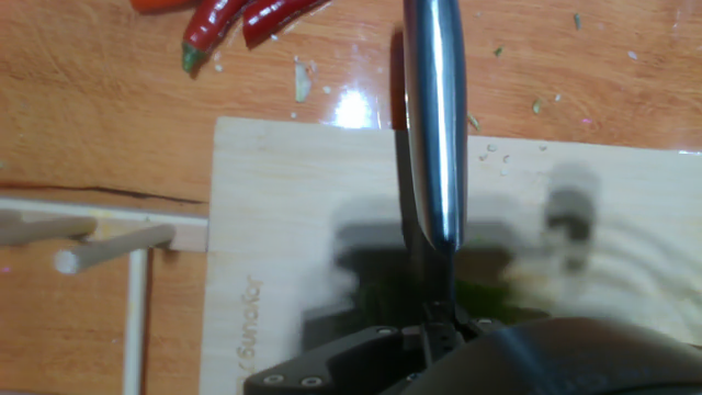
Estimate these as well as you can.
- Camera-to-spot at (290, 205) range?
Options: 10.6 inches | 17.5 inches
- 10.6 inches
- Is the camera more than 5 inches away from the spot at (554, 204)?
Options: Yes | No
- Yes
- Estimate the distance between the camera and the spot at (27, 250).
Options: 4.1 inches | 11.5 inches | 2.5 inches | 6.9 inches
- 11.5 inches
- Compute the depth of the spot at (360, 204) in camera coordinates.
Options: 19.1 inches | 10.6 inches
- 10.6 inches
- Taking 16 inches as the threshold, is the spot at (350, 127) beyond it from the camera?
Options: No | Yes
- No
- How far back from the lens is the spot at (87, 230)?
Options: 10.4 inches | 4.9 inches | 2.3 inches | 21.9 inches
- 10.4 inches
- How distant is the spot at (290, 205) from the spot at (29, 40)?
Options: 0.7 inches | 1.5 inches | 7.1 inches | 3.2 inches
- 7.1 inches
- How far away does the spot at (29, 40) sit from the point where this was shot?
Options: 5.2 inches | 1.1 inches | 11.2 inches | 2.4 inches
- 11.2 inches
